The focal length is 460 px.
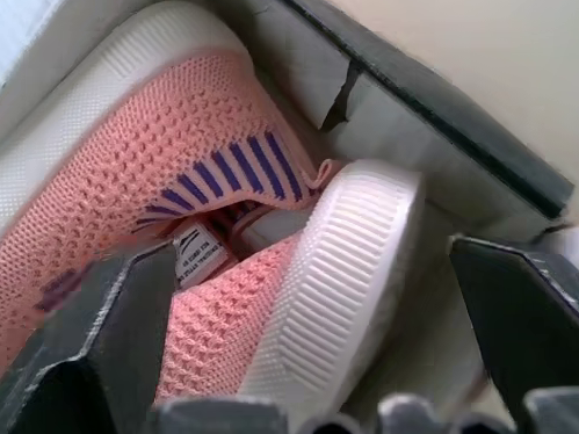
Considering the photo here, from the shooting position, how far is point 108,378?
5.9 centimetres

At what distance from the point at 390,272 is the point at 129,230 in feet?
0.23

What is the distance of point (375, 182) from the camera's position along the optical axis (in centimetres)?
10.2

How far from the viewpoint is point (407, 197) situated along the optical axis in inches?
3.90

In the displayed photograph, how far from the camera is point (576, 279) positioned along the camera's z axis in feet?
0.23

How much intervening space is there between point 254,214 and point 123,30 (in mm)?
64

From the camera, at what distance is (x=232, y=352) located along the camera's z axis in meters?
0.10

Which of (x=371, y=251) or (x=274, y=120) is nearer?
(x=371, y=251)

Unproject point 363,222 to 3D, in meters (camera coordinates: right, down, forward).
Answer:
(0.016, 0.001, 0.097)

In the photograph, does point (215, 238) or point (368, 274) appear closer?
point (368, 274)

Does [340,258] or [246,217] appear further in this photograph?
[246,217]

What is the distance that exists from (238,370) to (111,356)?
1.75 inches

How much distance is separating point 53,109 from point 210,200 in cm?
4.5

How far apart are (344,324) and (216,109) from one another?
0.212 ft

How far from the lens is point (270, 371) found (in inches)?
3.73

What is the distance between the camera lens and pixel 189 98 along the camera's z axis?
11.7cm

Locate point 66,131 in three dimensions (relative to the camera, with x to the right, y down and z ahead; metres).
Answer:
(-0.054, -0.021, 0.110)

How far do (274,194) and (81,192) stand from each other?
0.05 m

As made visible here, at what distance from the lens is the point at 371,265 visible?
9.3cm

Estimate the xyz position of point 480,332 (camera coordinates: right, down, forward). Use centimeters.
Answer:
(3.6, 2.2, 8.7)

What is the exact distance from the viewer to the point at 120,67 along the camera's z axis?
0.11m
